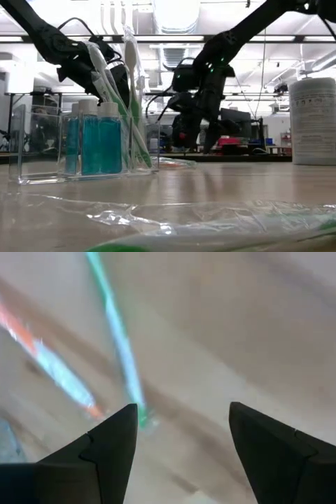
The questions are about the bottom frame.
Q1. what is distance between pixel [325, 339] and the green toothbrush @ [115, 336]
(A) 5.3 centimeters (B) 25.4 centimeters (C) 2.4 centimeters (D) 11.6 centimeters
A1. D

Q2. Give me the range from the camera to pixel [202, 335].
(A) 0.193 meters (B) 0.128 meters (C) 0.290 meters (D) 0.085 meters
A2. B

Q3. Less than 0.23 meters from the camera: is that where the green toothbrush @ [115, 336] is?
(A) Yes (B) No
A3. A

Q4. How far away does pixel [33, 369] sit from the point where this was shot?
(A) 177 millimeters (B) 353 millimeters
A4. A

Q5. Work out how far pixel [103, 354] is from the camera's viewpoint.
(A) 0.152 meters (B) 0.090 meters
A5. A

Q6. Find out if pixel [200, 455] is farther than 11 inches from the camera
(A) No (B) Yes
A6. A

